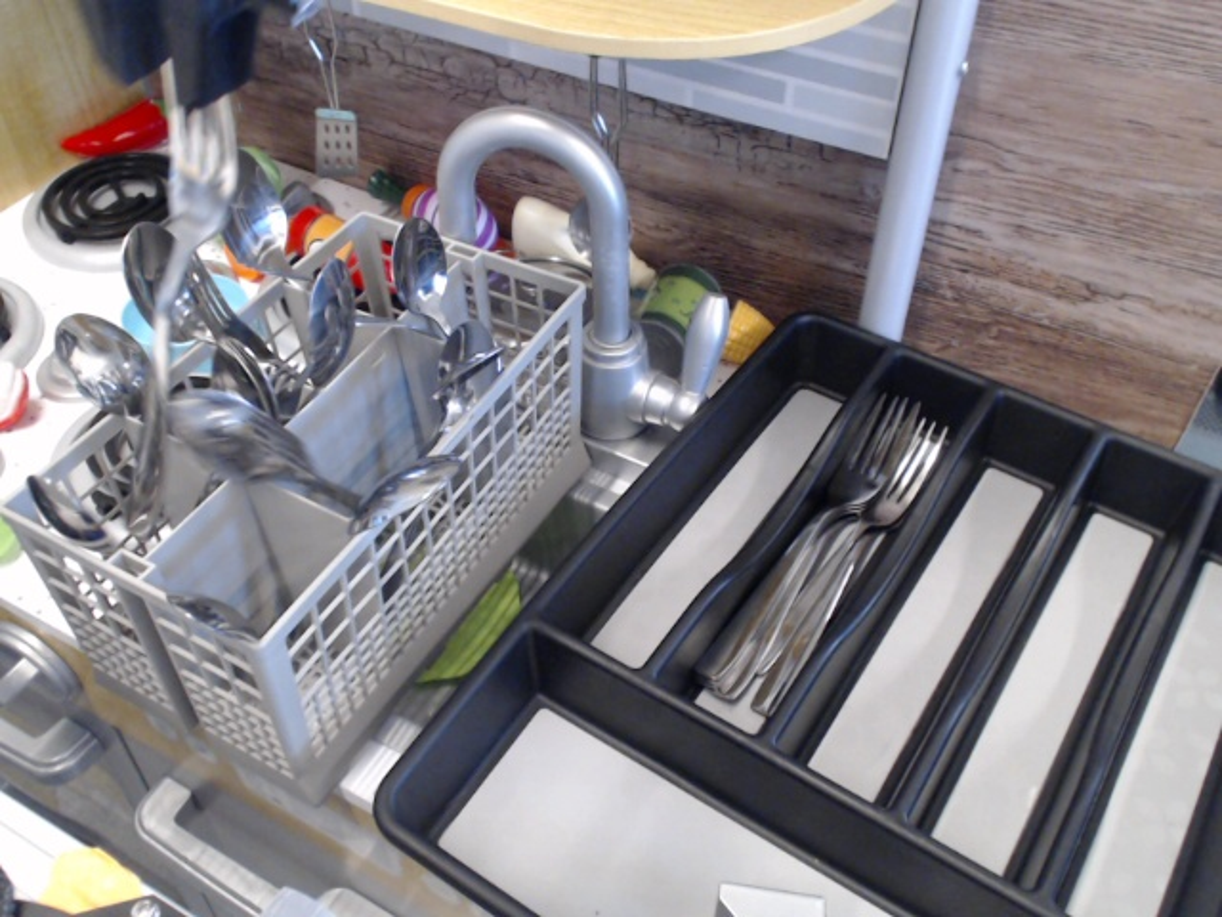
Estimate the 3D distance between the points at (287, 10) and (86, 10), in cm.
6.7
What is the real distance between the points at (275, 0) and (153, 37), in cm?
6.4
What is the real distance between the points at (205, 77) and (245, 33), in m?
0.022
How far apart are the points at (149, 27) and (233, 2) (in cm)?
4.5
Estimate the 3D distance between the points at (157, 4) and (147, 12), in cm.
0.5
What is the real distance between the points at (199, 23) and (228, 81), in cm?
3.2
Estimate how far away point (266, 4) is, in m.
0.327
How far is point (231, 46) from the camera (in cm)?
35.5
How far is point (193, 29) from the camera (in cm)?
33.1
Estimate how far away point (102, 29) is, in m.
0.346
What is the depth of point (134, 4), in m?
0.351
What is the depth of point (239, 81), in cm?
36.5
